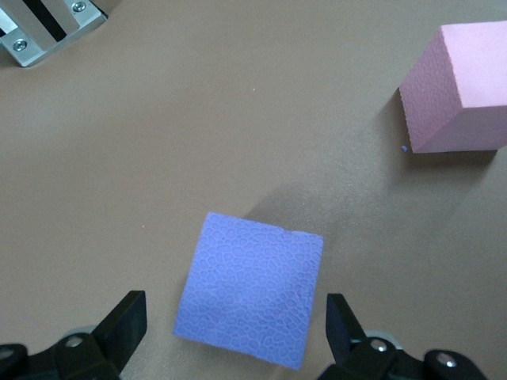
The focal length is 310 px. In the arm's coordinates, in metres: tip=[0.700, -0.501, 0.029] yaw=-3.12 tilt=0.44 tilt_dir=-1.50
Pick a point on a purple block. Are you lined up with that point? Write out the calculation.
Purple block: at (249, 297)
Spot straight below the gripper: (236, 309)
Gap right in the picture ≈ 0.009 m
Gap up in the picture ≈ 0.005 m
Picture right, in the arm's axes = (cos(yaw), sin(yaw)) = (cos(-3.12), sin(-3.12)) = (-1.000, -0.022)
Picture up, in the arm's axes = (-sin(yaw), cos(yaw)) = (0.022, -1.000)
Move = gap right · picture right + gap up · picture up = 0.009 · (-1.000, -0.022) + 0.005 · (0.022, -1.000) = (-0.009, -0.005) m
New position = tip + move = (0.700, -0.501) + (-0.009, -0.005) = (0.691, -0.506) m
Distance to move = √((-0.009)² + (-0.005)²) = 0.010 m
Lined up (within 0.02 m)? 0.010 < 0.02, so yes
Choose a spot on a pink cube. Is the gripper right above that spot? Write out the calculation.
Pink cube: at (459, 87)
Spot straight below the gripper: (236, 309)
Gap right in the picture ≈ 0.130 m
Gap up in the picture ≈ 0.115 m
Picture right, in the arm's axes = (cos(yaw), sin(yaw)) = (cos(-3.12), sin(-3.12)) = (-1.000, -0.022)
Picture up, in the arm's axes = (-sin(yaw), cos(yaw)) = (0.022, -1.000)
Move = gap right · picture right + gap up · picture up = 0.130 · (-1.000, -0.022) + 0.115 · (0.022, -1.000) = (-0.127, -0.118) m
New position = tip + move = (0.700, -0.501) + (-0.127, -0.118) = (0.573, -0.619) m
Distance to move = √((-0.127)² + (-0.118)²) = 0.173 m
Lined up (within 0.02 m)? 0.173 ≥ 0.02, so no
